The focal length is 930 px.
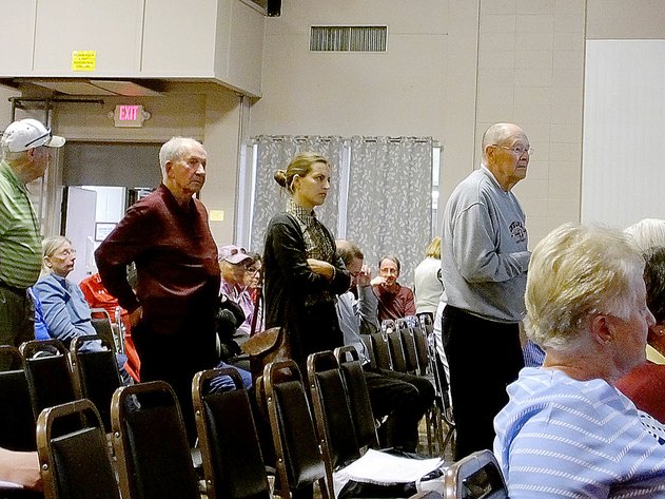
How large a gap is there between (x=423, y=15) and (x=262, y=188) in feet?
6.89

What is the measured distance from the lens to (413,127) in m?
8.26

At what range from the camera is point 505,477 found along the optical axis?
1433mm

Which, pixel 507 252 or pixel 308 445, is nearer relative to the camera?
pixel 308 445

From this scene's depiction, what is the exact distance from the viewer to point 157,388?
2.00 meters

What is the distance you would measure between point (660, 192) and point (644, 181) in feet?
0.51

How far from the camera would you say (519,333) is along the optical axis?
10.6ft

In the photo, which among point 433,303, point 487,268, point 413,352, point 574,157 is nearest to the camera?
point 487,268

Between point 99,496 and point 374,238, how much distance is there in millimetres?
6598

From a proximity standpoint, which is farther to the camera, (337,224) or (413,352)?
(337,224)

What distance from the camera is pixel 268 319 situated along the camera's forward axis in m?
3.25

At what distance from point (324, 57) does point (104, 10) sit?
196 cm

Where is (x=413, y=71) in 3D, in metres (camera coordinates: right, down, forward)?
(0.72, -1.59, 8.27)

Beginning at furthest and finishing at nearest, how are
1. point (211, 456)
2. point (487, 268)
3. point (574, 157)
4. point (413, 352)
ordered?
point (574, 157)
point (413, 352)
point (487, 268)
point (211, 456)

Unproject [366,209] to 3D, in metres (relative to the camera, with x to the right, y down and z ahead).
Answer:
(0.30, -0.36, 8.27)

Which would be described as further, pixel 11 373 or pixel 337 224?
pixel 337 224

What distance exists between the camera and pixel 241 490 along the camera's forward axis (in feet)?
7.14

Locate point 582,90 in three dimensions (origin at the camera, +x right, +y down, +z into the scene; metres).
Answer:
(2.13, -1.36, 7.96)

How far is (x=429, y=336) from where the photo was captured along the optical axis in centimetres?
554

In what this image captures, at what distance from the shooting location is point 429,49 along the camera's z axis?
27.1 ft

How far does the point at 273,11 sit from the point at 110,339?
181 inches

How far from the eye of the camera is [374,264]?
818 centimetres

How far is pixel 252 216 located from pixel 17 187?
511 centimetres
